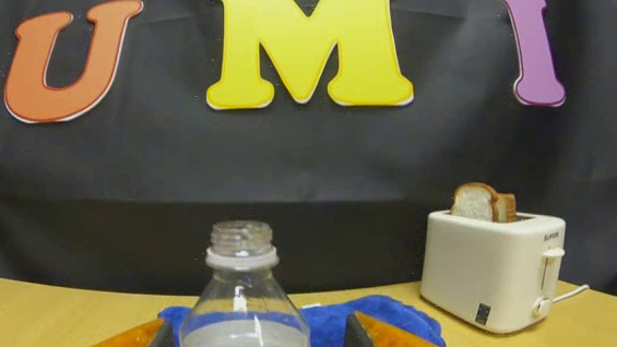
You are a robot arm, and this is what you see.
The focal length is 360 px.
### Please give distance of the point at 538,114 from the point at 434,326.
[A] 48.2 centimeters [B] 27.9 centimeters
[A]

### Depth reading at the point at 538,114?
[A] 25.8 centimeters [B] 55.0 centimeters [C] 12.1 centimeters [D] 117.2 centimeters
[B]

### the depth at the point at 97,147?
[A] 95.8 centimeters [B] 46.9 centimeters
[B]

